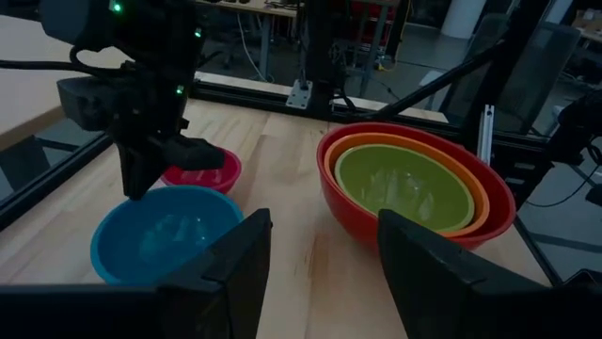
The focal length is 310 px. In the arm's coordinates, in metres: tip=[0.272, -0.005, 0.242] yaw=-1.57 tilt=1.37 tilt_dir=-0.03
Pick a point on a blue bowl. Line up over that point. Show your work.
Blue bowl: pixel (157, 230)
Spot straight below the gripper: below the image
Offset right in the image ≈ -0.159 m
Offset up in the image ≈ 0.188 m
Image right, in the arm's axes = (cos(yaw), sin(yaw)) = (cos(-1.57), sin(-1.57)) = (0.001, -1.000)
Image up, in the arm's axes = (-sin(yaw), cos(yaw)) = (1.000, 0.001)
Move = offset right * image right + offset up * image up = -0.159 * (0.001, -1.000) + 0.188 * (1.000, 0.001) = (0.188, 0.159) m
Goal = tip + move = (0.272, -0.005) + (0.188, 0.159) = (0.460, 0.154) m
Distance to move = sqrt(0.188^2 + 0.159^2) = 0.246 m
Lined up to begin with (within 0.02 m)? 0.246 >= 0.02, so no
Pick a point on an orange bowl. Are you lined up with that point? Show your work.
Orange bowl: pixel (358, 139)
Spot straight below the gripper: below the image
Offset right in the image ≈ 0.094 m
Offset up in the image ≈ 0.359 m
Image right, in the arm's axes = (cos(yaw), sin(yaw)) = (cos(-1.57), sin(-1.57)) = (0.001, -1.000)
Image up, in the arm's axes = (-sin(yaw), cos(yaw)) = (1.000, 0.001)
Move = offset right * image right + offset up * image up = 0.094 * (0.001, -1.000) + 0.359 * (1.000, 0.001) = (0.359, -0.094) m
Goal = tip + move = (0.272, -0.005) + (0.359, -0.094) = (0.631, -0.099) m
Distance to move = sqrt(0.359^2 + (-0.094)^2) = 0.371 m
Lined up (within 0.02 m)? 0.371 >= 0.02, so no
